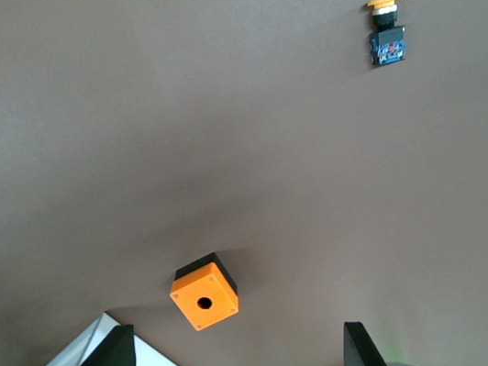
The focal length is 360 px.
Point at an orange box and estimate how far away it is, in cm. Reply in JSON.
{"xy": [204, 291], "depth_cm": 50.8}
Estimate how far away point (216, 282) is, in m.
0.505
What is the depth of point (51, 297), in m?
0.563
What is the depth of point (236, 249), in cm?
55.7
